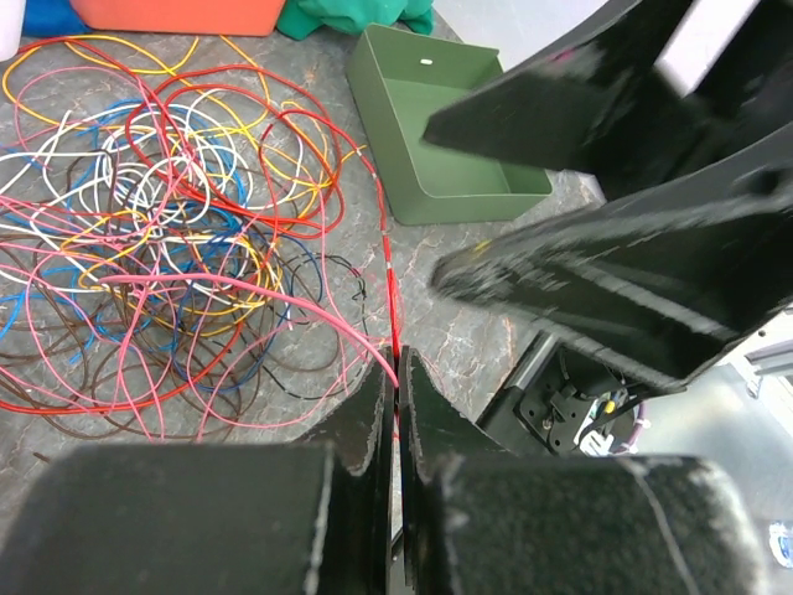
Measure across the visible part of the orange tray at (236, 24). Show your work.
Real size ≈ 16.7 cm
Edge pixels: (82, 17), (276, 17)
Size in pixels = 276 - 82 = 194 px
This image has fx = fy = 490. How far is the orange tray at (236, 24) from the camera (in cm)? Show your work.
Depth = focal length · real size / size in pixels = 490 · 16.7 / 194 = 42.2 cm
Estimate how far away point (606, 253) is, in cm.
12.4
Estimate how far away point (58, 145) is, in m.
0.361
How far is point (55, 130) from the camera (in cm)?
36.4
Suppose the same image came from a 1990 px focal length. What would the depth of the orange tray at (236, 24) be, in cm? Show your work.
Depth = focal length · real size / size in pixels = 1990 · 16.7 / 194 = 171.3 cm
